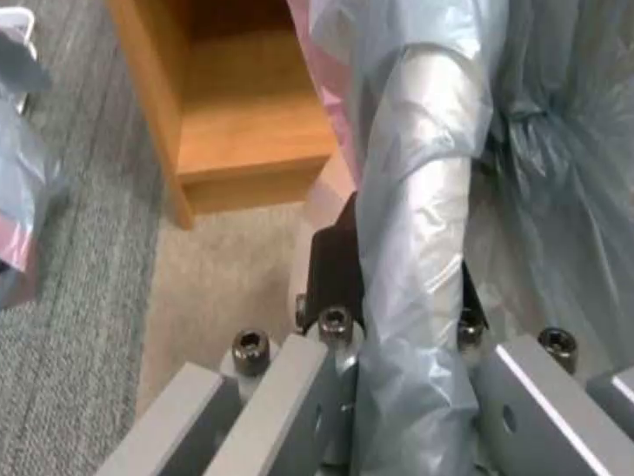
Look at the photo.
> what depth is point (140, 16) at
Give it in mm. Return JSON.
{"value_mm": 381}
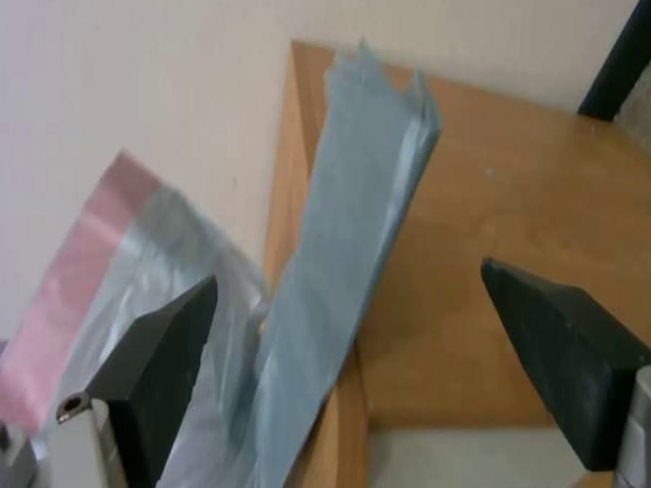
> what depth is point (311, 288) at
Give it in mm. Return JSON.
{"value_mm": 163}
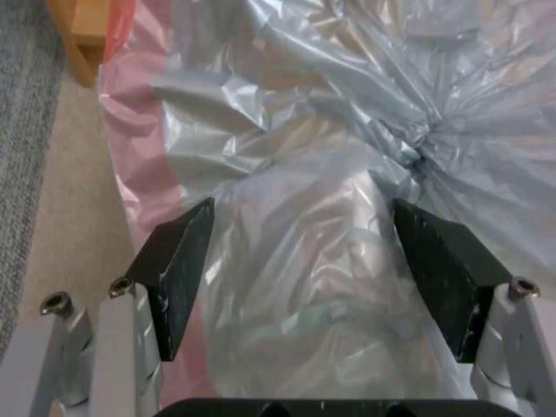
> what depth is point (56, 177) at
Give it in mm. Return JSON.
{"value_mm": 358}
